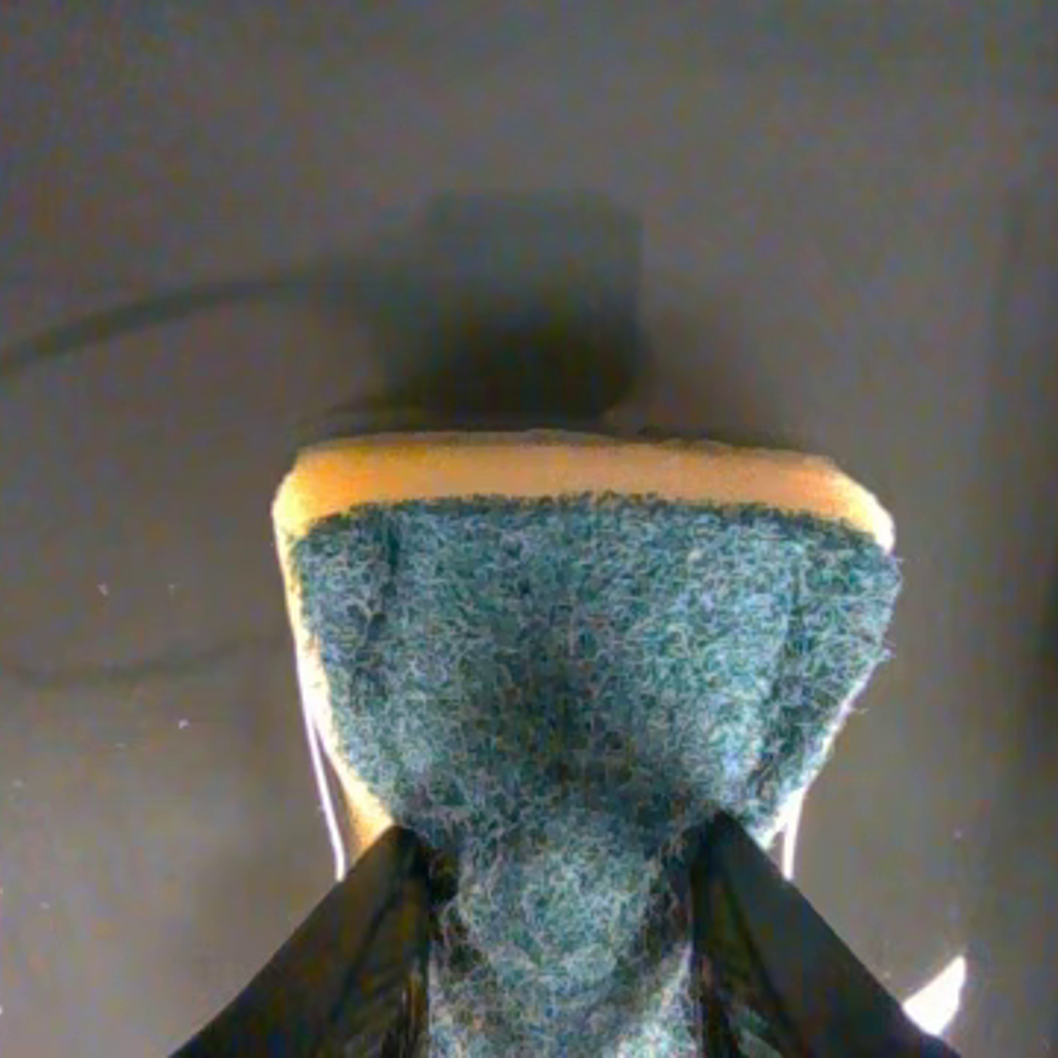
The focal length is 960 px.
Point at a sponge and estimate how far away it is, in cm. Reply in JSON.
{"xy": [589, 606], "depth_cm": 8.1}
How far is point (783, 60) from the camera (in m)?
0.094
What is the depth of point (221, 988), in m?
0.113
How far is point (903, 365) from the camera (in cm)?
10.2
